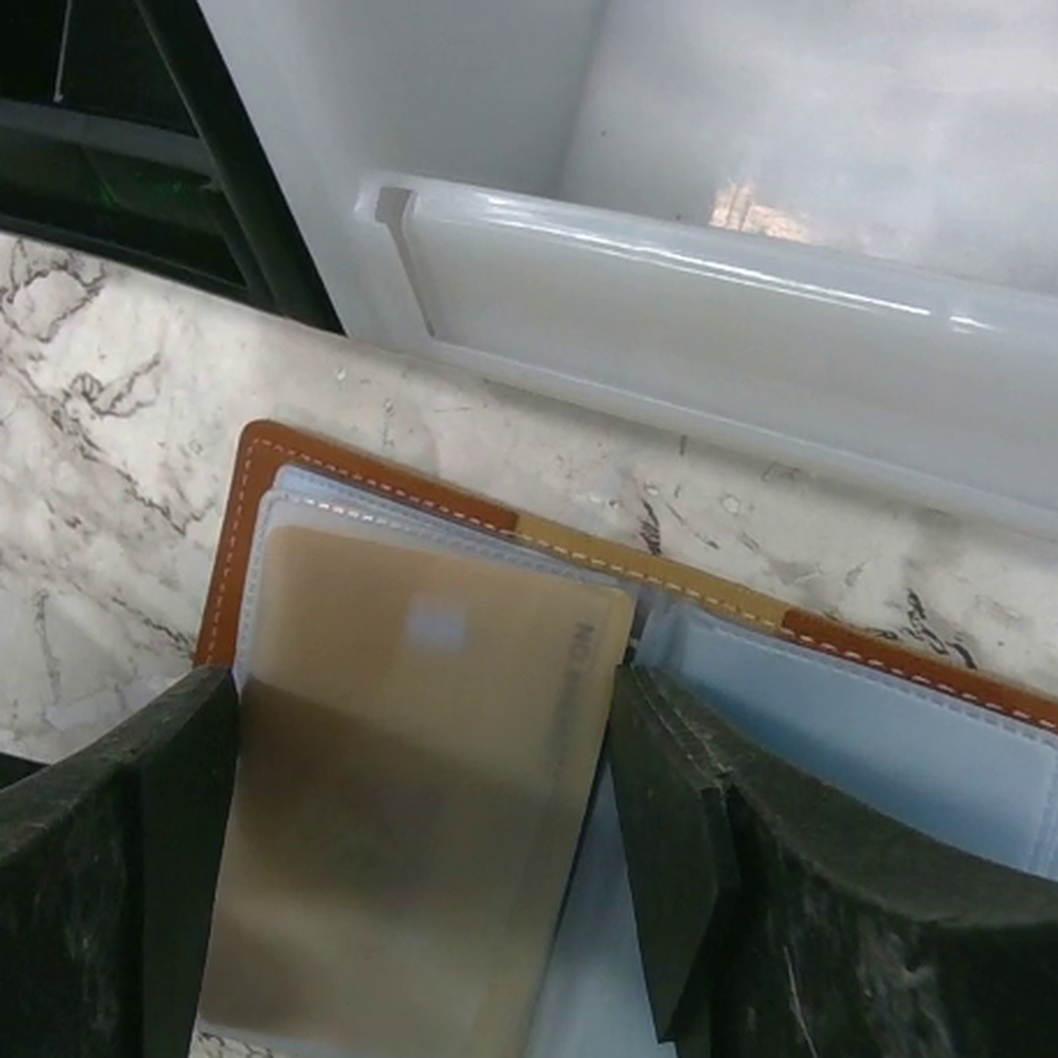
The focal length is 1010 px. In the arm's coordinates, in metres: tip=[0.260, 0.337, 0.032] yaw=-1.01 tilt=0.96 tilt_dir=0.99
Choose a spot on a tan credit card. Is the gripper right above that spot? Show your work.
Tan credit card: pixel (429, 660)
Going straight down, the gripper lands at: (429, 686)
Offset right in the image ≈ 0.000 m
Offset up in the image ≈ 0.004 m
Image right, in the arm's axes = (cos(yaw), sin(yaw)) = (cos(-1.01), sin(-1.01)) = (0.532, -0.847)
Image up, in the arm's axes = (-sin(yaw), cos(yaw)) = (0.847, 0.532)
Move = offset right × image right + offset up × image up = 0.000 × (0.532, -0.847) + 0.004 × (0.847, 0.532) = (0.003, 0.002) m
New position = tip + move = (0.260, 0.337) + (0.003, 0.002) = (0.263, 0.339) m
Length of the move = √(0.003² + 0.002²) = 0.004 m
Lined up (within 0.02 m)? 0.004 < 0.02, so yes
